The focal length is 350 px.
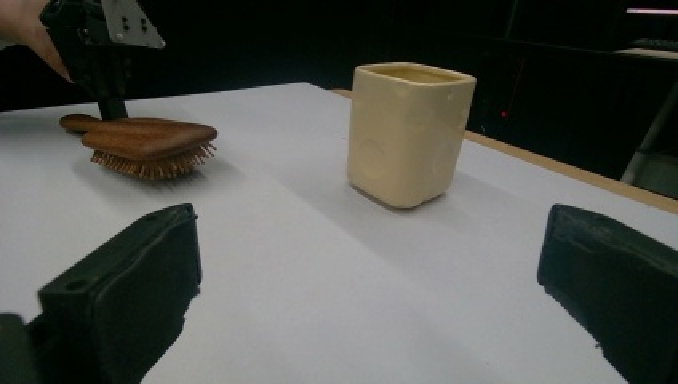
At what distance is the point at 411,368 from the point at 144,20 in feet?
1.320

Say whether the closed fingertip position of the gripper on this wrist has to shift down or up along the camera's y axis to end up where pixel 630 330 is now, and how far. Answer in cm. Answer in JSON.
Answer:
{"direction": "down", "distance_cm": 2.0}

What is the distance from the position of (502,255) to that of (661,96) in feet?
4.913

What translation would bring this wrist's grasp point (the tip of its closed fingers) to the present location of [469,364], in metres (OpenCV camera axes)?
(0.059, 0.083, 0.067)

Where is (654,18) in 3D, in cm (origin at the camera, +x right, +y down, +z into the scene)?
(114.6, -62.8, 125.6)

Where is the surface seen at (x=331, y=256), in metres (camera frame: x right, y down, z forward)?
(-0.005, 0.046, 0.249)

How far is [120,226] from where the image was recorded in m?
0.265

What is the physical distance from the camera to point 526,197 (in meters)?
0.348

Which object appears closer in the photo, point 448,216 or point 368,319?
point 368,319

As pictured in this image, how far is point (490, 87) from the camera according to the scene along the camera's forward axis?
188.6cm

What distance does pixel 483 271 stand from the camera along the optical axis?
0.244m

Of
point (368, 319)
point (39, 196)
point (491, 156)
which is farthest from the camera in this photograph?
point (491, 156)

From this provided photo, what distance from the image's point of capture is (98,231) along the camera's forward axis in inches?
10.19

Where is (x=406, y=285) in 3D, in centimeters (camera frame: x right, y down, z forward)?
(4.5, 6.1, 22.7)

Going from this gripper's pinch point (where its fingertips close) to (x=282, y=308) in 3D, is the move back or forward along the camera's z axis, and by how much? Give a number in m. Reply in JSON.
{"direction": "forward", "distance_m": 0.093}

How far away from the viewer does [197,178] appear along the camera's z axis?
0.338m

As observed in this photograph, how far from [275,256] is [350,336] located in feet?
0.270

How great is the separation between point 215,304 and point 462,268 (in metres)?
0.167

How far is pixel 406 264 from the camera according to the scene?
24.5cm

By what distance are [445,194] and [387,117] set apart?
11.3 centimetres

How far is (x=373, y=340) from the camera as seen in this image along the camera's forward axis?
0.189m

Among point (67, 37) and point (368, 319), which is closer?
point (368, 319)

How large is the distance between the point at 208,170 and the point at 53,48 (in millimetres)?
205

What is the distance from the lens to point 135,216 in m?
0.277

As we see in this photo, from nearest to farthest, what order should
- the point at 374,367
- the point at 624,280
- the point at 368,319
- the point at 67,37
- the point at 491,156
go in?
the point at 624,280 < the point at 374,367 < the point at 368,319 < the point at 67,37 < the point at 491,156

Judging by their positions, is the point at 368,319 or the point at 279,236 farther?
the point at 279,236

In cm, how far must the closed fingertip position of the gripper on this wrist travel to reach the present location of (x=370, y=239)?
16.2
